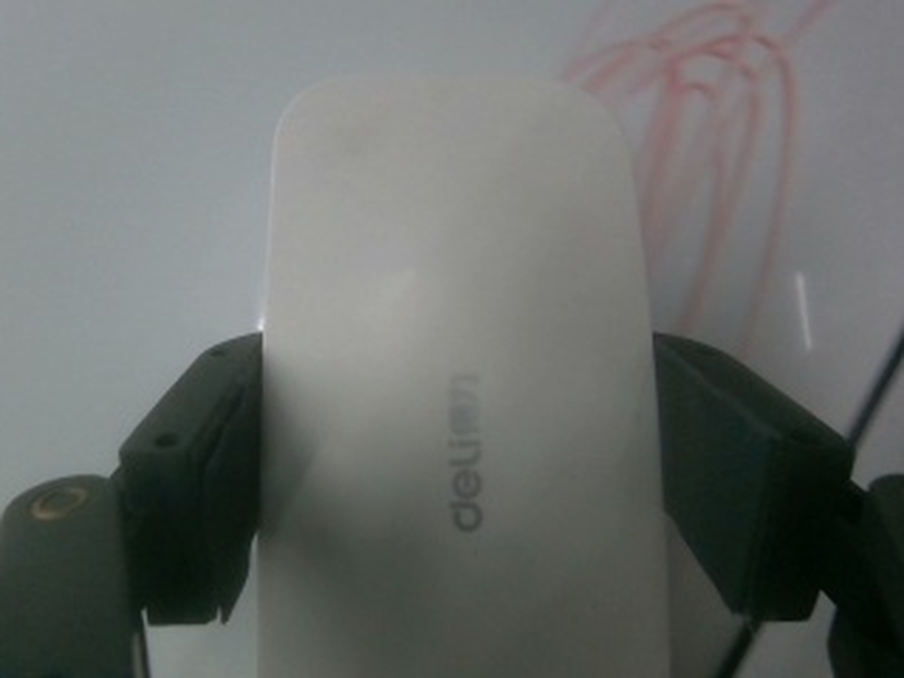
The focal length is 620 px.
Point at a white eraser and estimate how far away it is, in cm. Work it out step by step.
Position in the image: (461, 515)
Opposite edges: (264, 378), (651, 378)
Size in pixels = 651 - 264 = 387 px
Real size: about 5.9 cm
Depth = focal length * real size / size in pixels = 620 * 5.9 / 387 = 9.5 cm
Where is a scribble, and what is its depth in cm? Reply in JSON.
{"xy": [704, 69], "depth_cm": 13.6}
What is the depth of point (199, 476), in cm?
6.8
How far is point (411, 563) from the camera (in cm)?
8.7
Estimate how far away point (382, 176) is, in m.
0.10
